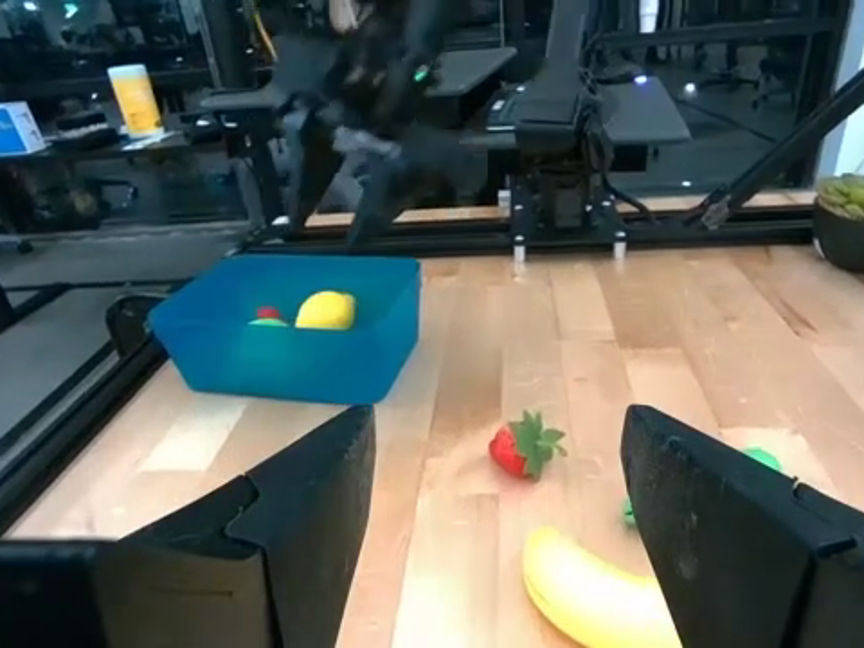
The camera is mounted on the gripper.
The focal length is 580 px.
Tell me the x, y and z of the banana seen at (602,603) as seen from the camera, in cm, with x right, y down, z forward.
(6.3, 11.4, 24.1)

